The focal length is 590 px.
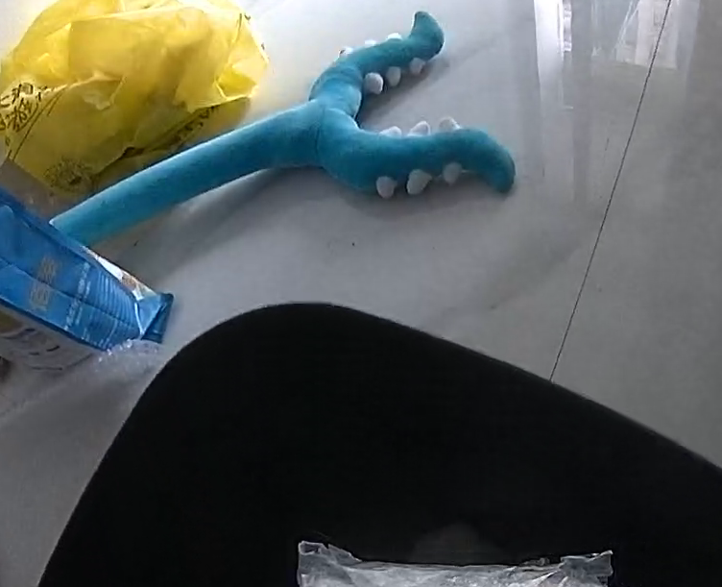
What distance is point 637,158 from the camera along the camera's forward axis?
509mm

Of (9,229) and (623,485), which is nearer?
(623,485)

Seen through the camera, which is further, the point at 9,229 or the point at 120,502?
the point at 9,229

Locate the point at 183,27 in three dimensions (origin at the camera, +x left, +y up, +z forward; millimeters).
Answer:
(205, 310, 602)

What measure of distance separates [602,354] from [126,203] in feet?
1.577

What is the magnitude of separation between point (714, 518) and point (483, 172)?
17.59 inches

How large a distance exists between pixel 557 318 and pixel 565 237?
80mm

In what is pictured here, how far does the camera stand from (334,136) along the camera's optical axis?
0.556 metres

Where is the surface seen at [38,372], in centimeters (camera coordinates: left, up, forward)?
(35.2, -6.2, 57.0)

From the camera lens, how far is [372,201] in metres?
0.557

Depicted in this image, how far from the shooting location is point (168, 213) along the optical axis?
0.635 m

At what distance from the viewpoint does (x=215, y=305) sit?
0.548 metres

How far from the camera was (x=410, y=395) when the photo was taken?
0.492ft

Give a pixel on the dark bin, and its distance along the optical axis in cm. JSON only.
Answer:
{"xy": [698, 493], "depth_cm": 11.1}

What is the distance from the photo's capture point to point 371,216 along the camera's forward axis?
0.548 m

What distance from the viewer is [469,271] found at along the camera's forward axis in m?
0.489

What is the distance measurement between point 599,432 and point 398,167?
430mm

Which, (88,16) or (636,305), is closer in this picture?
(636,305)
